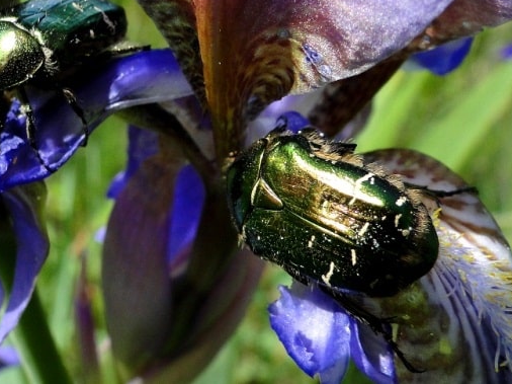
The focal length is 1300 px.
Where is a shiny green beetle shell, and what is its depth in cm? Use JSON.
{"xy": [330, 216], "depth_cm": 9.8}
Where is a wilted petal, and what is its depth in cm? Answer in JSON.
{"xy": [94, 106], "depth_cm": 10.7}
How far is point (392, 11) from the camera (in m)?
0.095
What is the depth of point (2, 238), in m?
0.114
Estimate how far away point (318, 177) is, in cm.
10.0
